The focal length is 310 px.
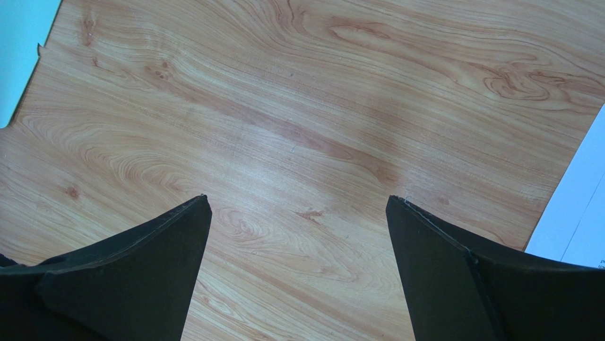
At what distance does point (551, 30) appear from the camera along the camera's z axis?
217 mm

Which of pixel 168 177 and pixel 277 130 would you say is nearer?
pixel 277 130

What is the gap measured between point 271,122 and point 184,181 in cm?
10.6

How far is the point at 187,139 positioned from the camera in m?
0.29

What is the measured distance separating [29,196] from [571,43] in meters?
0.53

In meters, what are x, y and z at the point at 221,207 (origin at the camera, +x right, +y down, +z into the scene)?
(-0.073, 0.036, 0.292)

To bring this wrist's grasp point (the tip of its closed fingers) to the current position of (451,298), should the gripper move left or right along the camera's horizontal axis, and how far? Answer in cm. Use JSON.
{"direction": "right", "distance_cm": 4.4}

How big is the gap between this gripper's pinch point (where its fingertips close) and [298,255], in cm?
14.7

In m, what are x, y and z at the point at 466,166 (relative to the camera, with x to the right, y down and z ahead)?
(0.134, -0.002, 0.242)

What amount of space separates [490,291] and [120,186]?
1.098 feet

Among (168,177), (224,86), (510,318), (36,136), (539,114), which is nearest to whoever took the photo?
(510,318)

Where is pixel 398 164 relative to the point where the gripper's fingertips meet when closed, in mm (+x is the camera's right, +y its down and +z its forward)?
(84, -22, 103)

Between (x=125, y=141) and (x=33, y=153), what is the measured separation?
0.12 meters

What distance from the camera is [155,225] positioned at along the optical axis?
10.4 cm

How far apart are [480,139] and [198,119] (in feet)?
0.80

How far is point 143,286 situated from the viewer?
0.289 ft

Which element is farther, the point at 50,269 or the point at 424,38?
the point at 424,38

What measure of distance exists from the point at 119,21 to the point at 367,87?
0.24 meters

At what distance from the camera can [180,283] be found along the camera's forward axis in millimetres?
114

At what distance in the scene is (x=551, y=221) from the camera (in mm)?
234

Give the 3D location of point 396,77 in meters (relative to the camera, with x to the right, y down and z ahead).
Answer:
(0.078, -0.073, 0.244)

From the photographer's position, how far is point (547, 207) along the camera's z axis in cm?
23.4

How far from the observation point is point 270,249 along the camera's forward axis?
287mm

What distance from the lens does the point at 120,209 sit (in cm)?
31.7

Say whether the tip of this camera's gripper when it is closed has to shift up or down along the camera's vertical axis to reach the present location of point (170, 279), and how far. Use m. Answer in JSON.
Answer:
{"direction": "down", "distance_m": 0.021}

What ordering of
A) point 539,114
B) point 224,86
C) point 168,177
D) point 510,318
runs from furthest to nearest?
point 168,177
point 224,86
point 539,114
point 510,318

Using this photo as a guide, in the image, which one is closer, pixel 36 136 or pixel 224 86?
pixel 224 86
